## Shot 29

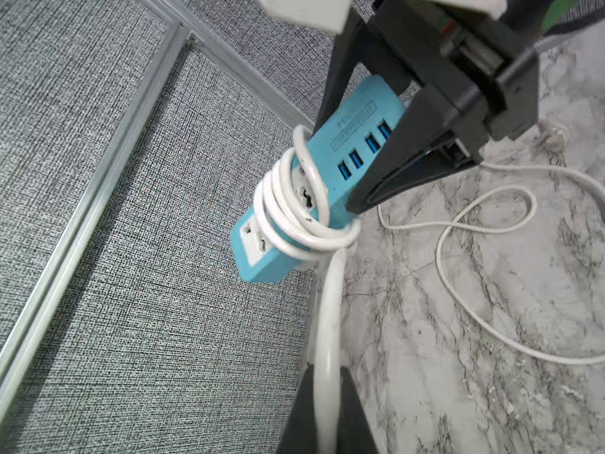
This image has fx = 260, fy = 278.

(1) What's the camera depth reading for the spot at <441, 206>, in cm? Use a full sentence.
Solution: Looking through the camera, the spot at <441, 206> is about 46.7 cm away.
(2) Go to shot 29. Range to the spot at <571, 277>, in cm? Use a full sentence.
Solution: The photo places the spot at <571, 277> at a depth of 30.1 cm.
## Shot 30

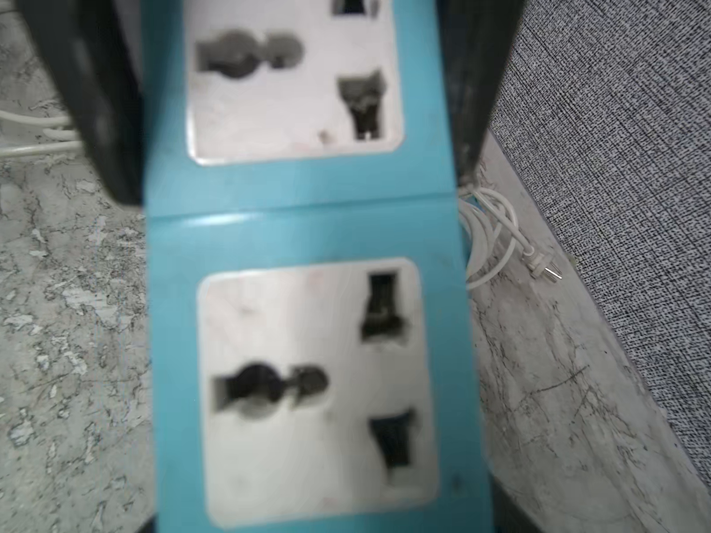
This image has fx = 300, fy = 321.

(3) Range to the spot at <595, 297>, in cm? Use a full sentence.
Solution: Measured from the camera, the spot at <595, 297> is 42.1 cm away.
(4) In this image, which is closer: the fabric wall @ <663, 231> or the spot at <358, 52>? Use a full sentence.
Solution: Between the fabric wall @ <663, 231> and the spot at <358, 52>, the one that comes first in depth is the spot at <358, 52>.
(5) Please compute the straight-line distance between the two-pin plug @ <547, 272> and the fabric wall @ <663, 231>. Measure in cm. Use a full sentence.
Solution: The 3D distance between the two-pin plug @ <547, 272> and the fabric wall @ <663, 231> comes to 12.3 cm.
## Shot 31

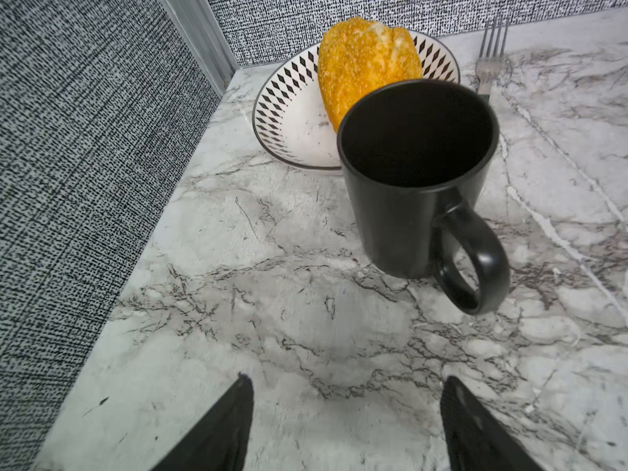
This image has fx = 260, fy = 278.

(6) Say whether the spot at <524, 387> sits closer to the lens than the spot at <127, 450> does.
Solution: yes
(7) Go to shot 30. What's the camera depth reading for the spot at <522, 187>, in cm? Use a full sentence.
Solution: The spot at <522, 187> sits 51.2 cm from the camera.
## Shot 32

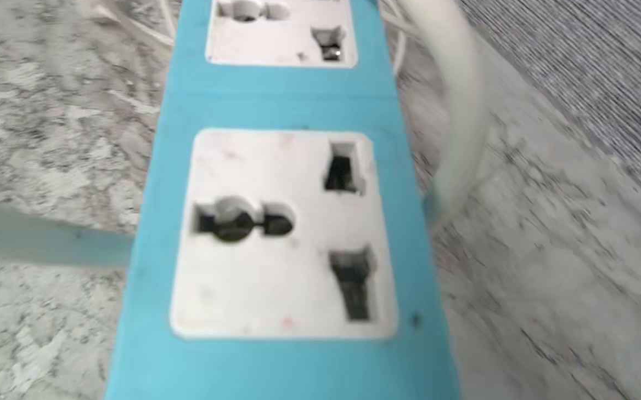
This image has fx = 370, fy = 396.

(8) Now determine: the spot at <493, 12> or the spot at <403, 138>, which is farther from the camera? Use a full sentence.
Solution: Looking at the spot at <493, 12> and the spot at <403, 138>, the one further back is the spot at <493, 12>.
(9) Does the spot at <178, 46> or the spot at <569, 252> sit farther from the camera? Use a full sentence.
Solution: Checking the spot at <178, 46> against the spot at <569, 252>, the farther from the camera turns out to be the spot at <569, 252>.
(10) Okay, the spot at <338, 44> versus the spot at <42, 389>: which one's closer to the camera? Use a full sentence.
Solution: In the depth comparison of the spot at <338, 44> and the spot at <42, 389>, the closer one is the spot at <338, 44>.
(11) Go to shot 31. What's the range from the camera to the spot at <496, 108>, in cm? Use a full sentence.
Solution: The spot at <496, 108> sits 24.2 cm from the camera.
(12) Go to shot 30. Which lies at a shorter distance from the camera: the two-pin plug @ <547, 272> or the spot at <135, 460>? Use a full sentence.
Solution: Comparing how far the two-pin plug @ <547, 272> and the spot at <135, 460> are from the camera, the nearer is the spot at <135, 460>.
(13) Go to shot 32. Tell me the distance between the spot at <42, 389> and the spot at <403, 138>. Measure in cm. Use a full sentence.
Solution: Going straight from the spot at <42, 389> to the spot at <403, 138> covers 26.2 cm.
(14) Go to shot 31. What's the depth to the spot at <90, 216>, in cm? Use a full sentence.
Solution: Seen from the camera, the spot at <90, 216> lies at a depth of 30.7 cm.
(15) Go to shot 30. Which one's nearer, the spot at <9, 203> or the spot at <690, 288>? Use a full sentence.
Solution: Between the spot at <9, 203> and the spot at <690, 288>, the one that comes first in depth is the spot at <9, 203>.
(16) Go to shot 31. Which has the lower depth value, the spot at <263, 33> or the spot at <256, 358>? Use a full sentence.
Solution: Looking at the spot at <263, 33> and the spot at <256, 358>, the camera sits closer to the spot at <256, 358>.
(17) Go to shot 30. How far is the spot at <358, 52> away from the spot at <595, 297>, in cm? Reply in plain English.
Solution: Straight-line distance, the spot at <358, 52> to the spot at <595, 297>: 49.2 cm.
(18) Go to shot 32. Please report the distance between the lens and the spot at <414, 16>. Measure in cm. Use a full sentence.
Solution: From the look of it, the spot at <414, 16> is 6.9 cm from the camera.
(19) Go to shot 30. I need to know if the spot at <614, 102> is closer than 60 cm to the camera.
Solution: yes
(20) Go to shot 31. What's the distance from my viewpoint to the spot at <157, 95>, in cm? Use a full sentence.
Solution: From the look of it, the spot at <157, 95> is 37.4 cm from the camera.
